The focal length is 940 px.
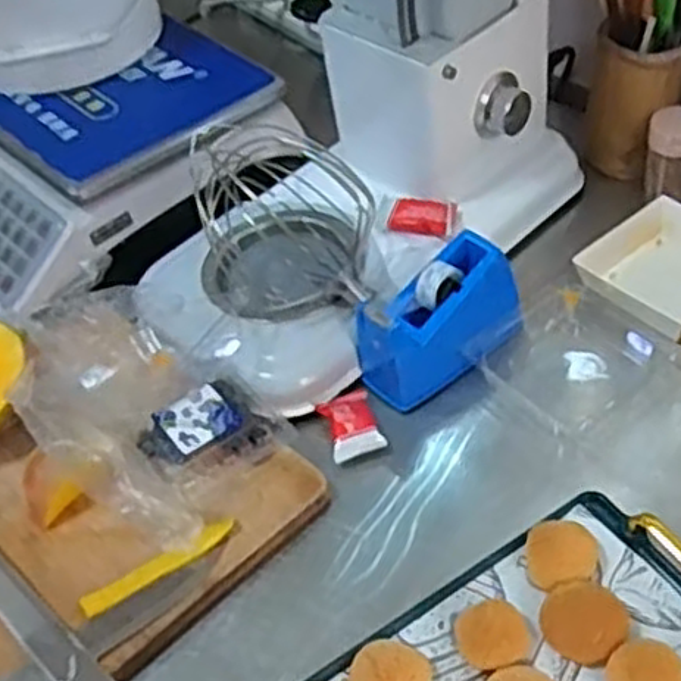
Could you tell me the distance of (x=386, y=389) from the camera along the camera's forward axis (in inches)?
30.15

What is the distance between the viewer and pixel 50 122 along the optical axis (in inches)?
35.54

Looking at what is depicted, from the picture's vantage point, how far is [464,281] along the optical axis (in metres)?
0.735

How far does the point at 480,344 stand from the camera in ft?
2.484

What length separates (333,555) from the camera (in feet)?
2.232

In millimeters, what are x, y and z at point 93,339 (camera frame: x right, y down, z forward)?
(-202, 2, 816)

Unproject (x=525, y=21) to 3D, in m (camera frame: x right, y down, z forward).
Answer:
(0.160, -0.269, 0.809)

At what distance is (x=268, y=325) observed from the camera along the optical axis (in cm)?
77.1

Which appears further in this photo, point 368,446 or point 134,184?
point 134,184

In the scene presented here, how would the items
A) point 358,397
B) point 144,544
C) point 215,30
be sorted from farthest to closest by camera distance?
point 215,30 > point 358,397 > point 144,544

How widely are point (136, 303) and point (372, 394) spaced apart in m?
0.216

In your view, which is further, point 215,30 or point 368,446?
point 215,30

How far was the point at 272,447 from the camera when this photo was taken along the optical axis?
70.2 cm

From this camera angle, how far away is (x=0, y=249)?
2.827 feet

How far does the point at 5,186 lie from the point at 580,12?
57.2 cm

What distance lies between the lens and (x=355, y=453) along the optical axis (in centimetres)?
72.2

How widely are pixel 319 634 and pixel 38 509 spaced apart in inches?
9.01

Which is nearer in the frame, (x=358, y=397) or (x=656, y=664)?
(x=656, y=664)

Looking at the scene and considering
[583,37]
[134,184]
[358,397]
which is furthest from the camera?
[583,37]

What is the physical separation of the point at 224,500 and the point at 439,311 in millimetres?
218

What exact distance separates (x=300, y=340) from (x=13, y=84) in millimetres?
386

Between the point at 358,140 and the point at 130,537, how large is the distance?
44.0 cm

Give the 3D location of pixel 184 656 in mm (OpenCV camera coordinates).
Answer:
(-106, 218, 643)
